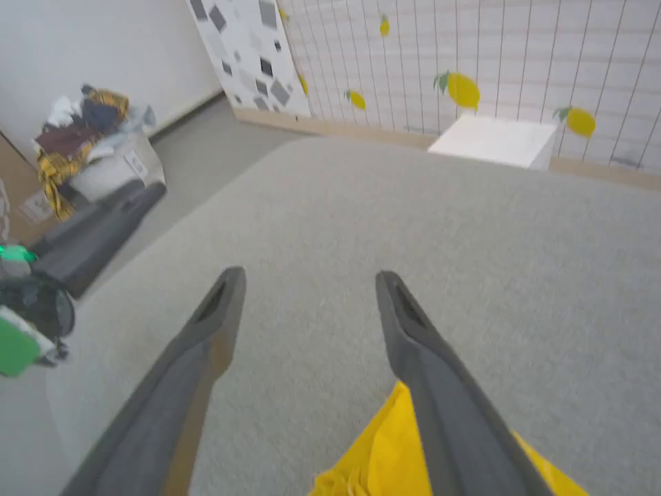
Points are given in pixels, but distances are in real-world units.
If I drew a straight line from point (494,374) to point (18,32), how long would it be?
Roughly 199 cm
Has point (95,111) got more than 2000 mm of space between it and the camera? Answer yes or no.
No
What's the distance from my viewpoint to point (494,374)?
Roughly 22 cm
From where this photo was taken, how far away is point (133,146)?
Roughly 126 cm
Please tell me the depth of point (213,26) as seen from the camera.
Roughly 128 cm
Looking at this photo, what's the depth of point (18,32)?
Roughly 123 cm
